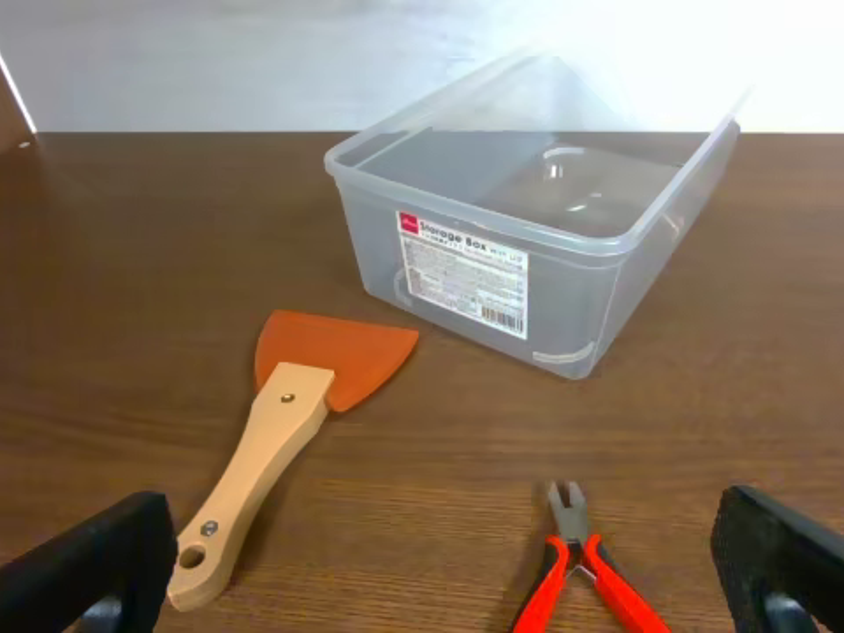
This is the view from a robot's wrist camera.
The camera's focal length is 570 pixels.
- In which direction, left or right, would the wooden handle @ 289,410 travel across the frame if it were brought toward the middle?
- Right
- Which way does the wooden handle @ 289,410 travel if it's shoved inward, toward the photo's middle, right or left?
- Right
